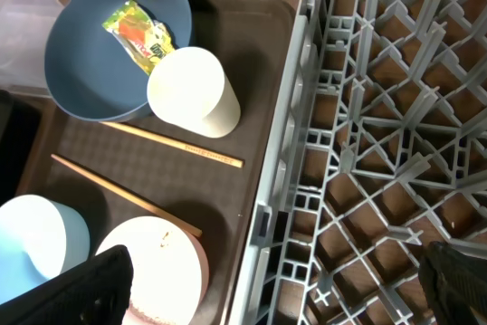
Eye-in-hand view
> Viewing this photo on a small screen that starts at the top and scrolls down, which of the yellow snack wrapper at pixel (140, 33) or the cup at pixel (193, 100) comes into view last?
The cup
> A horizontal line sweeps down the photo from the top edge. Which of the cup at pixel (193, 100) or the yellow snack wrapper at pixel (140, 33) does it touch first?
The yellow snack wrapper
> If a plan requires the yellow snack wrapper at pixel (140, 33) to be right of the gripper in the camera view, is that requirement met?
No
